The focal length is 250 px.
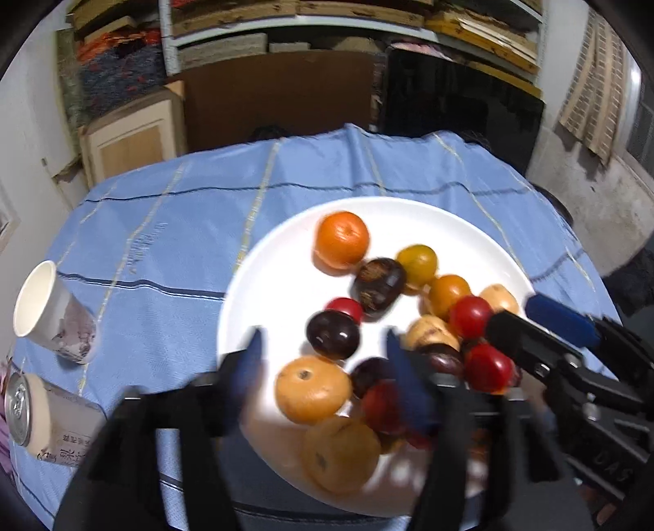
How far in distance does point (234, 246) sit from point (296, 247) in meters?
0.072

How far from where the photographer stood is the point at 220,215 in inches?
10.63

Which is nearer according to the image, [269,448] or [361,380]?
[269,448]

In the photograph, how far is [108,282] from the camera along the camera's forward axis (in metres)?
0.204

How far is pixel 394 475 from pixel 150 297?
245 mm

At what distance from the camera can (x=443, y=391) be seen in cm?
6.7

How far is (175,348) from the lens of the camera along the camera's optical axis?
0.169 metres

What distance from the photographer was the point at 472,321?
0.133 metres

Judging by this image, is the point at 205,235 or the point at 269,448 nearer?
the point at 269,448

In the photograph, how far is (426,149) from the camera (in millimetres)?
380

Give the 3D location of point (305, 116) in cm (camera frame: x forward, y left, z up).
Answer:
(94.8, 7.8, 66.4)

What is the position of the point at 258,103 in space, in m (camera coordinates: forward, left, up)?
(0.875, 0.276, 0.701)

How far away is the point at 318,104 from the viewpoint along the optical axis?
35.89 inches

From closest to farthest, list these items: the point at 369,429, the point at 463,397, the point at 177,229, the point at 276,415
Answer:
the point at 463,397 < the point at 369,429 < the point at 276,415 < the point at 177,229

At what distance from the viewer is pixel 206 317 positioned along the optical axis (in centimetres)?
18.9

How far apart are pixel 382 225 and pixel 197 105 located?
1.065 meters

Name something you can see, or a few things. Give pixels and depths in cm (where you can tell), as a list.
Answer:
- drink can [37, 417]
- white plate [260, 293]: 18.1 cm
- white paper cup [53, 315]

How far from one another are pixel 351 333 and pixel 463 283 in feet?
0.316
